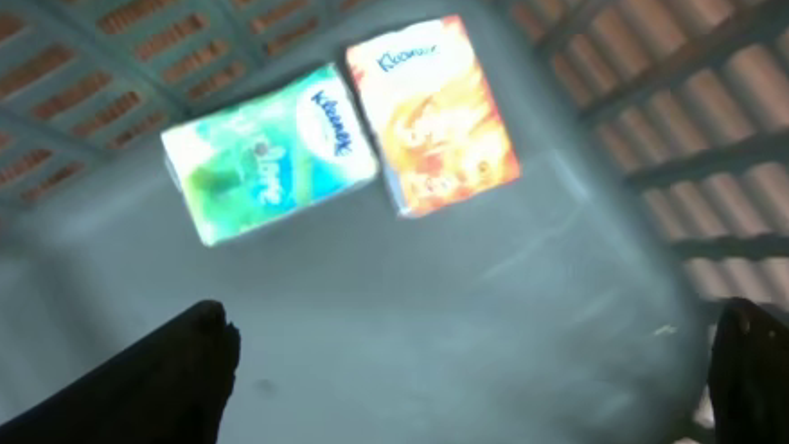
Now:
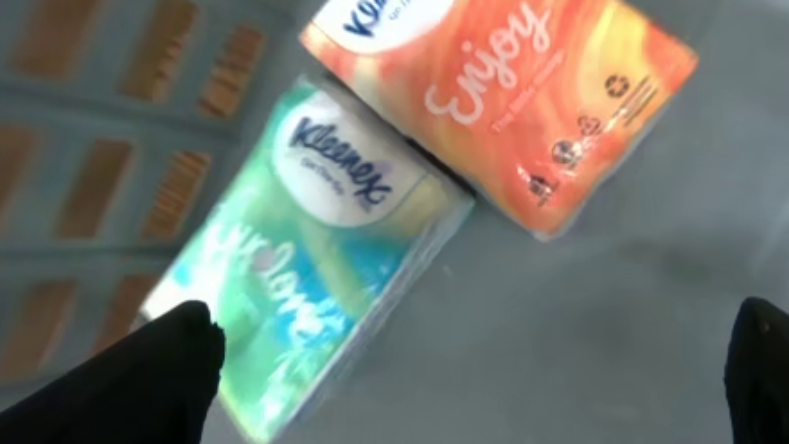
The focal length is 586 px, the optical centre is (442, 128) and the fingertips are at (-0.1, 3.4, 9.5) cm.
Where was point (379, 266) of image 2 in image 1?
[325, 186]
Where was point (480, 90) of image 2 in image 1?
[425, 133]
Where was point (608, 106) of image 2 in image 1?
[474, 173]
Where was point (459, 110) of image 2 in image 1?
[410, 136]
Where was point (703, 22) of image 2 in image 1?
[529, 157]
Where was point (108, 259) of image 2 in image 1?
[144, 83]
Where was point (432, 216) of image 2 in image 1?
[361, 176]
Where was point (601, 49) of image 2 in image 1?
[486, 146]
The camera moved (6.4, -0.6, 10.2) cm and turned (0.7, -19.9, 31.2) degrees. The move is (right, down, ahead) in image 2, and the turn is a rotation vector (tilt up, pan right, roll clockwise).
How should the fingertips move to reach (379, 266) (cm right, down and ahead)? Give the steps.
Same point in image 1: (325, 186)
Lens distortion: small
With the camera's turn undone = (325, 186) rotated by (-0.7, 19.9, -31.2) degrees = (570, 191)
Shift in x = 570 − 379 = 191 px
Pixels from centre = 570 − 442 = 128 px
Depth = (focal length × move right − pixels from centre × move ahead) / shift = (586 × 6.4 − 128 × 10.2) / 191 = (3750.4 − 1305.6) / 191 = 2444.8 / 191 = 12.8 cm
Right of the camera = (x − centre x) × depth / focal length = (379 − 442) × 12.8 / 586 = -1.4 cm
Down from the camera = (y − centre y) × depth / focal length = (266 − 128) × 12.8 / 586 = 3.0 cm
Offset = (right, down, depth) − fingertips = (-1.4, 3.0, 12.8) − (-0.1, 3.4, 9.5) = (-1.3, -0.4, 3.3) cm
Is that point where the fingertips would close? no
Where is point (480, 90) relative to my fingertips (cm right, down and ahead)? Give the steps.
Same point in image 1: (425, 133)
Lens distortion: small
With the camera's turn undone = (425, 133) rotated by (-0.7, 19.9, -31.2) degrees = (632, 92)
Shift in x = 632 − 480 = 152 px
Pixels from centre = 632 − 442 = 190 px
Depth = (focal length × move right − pixels from centre × move ahead) / shift = (586 × 6.4 − 190 × 10.2) / 152 = (3750.4 − 1938) / 152 = 1812.4 / 152 = 11.9 cm
Right of the camera = (x − centre x) × depth / focal length = (480 − 442) × 11.9 / 586 = 0.8 cm
Down from the camera = (y − centre y) × depth / focal length = (90 − 128) × 11.9 / 586 = -0.8 cm
Offset = (right, down, depth) − fingertips = (0.8, -0.8, 11.9) − (-0.1, 3.4, 9.5) = (0.9, -4.2, 2.4) cm
Is that point where the fingertips would close? no
